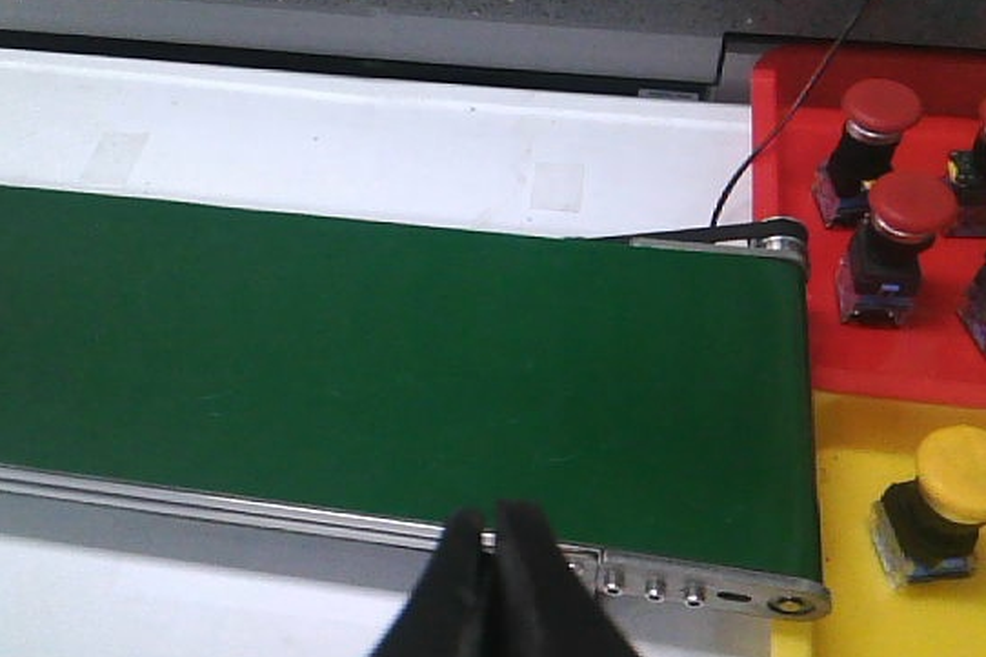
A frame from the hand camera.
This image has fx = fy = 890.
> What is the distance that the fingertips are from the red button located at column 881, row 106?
40.6 cm
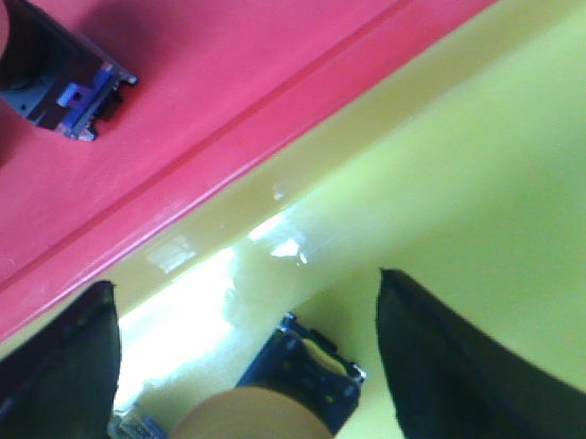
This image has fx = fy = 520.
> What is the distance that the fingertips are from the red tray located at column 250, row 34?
11.2 cm
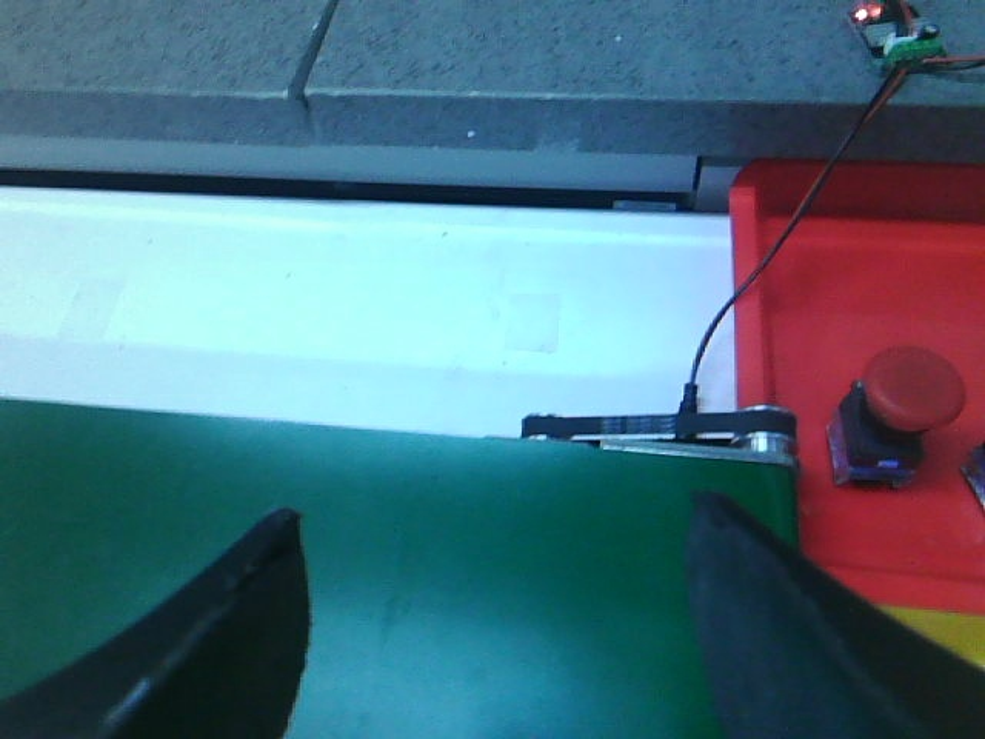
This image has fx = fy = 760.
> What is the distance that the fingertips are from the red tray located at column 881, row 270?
39.1 cm
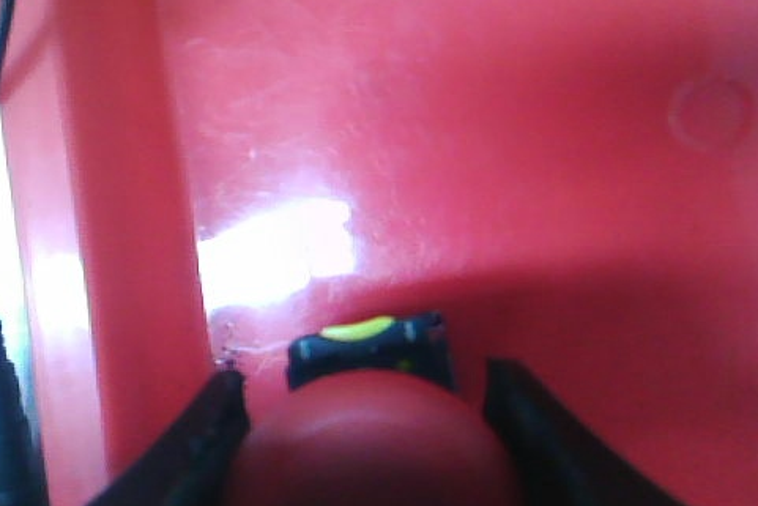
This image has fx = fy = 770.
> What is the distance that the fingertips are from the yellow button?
2.3 cm
